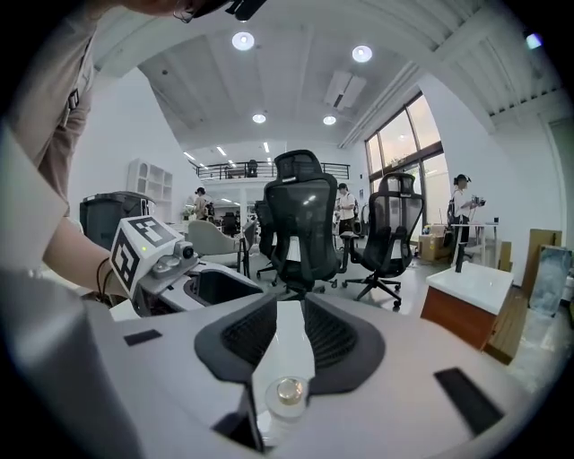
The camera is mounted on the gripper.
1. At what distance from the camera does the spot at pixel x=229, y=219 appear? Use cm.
around 468.1 cm
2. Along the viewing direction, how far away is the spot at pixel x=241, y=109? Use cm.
around 413.2 cm
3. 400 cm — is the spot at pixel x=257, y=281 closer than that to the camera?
yes
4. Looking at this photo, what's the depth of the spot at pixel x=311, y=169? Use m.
around 0.751 m
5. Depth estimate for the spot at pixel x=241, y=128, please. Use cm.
around 479.8 cm
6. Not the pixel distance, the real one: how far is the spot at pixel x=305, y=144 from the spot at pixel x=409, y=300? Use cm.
around 638.5 cm
